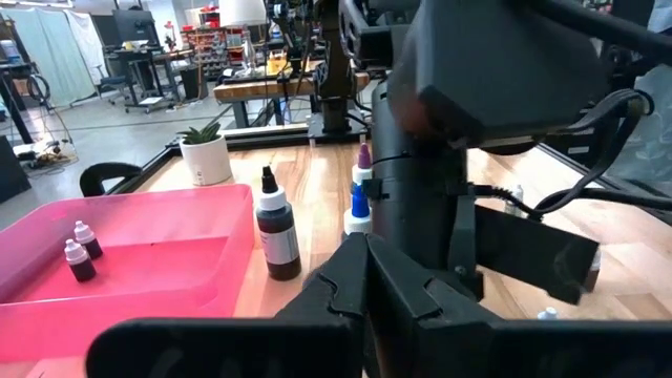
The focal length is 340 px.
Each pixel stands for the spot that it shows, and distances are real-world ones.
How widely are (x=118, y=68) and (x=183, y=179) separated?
4.975m

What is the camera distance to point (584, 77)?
0.119m

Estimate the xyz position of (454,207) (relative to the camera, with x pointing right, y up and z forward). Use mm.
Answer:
(61, -8, 181)

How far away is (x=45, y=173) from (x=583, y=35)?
13.003ft

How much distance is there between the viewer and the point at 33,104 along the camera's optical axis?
3.777 metres

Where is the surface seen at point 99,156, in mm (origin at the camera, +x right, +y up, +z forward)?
(-2320, 344, 3259)

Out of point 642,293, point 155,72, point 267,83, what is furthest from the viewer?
point 155,72

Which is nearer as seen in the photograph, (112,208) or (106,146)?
(112,208)

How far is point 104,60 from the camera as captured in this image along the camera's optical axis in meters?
4.642

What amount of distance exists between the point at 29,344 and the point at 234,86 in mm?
1287

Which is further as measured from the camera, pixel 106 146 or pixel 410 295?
pixel 106 146

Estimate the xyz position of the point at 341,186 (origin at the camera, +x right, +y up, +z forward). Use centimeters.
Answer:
(0.5, 1.0, 54.5)

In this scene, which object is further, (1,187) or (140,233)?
(1,187)

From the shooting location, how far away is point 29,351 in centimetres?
27.2

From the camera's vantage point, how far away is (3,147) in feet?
8.521

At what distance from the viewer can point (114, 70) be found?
458.1 cm

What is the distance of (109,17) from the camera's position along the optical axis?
435.1 cm

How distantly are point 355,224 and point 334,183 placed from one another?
200mm

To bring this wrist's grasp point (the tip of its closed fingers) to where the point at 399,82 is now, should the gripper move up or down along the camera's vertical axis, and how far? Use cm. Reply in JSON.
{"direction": "up", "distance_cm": 6.7}

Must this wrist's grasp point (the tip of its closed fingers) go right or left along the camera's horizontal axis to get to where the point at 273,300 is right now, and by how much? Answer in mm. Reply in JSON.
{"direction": "left", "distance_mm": 73}

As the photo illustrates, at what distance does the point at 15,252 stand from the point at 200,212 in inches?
7.48

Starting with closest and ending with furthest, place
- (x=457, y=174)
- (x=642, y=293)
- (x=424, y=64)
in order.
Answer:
(x=424, y=64)
(x=457, y=174)
(x=642, y=293)

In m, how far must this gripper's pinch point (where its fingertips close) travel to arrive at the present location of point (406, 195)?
0.077

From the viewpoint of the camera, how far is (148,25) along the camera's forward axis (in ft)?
14.173

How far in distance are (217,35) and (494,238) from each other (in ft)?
16.518

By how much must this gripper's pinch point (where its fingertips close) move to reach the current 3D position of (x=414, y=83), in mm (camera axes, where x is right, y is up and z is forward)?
(19, 61, 20)

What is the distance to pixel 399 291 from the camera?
6.7 cm
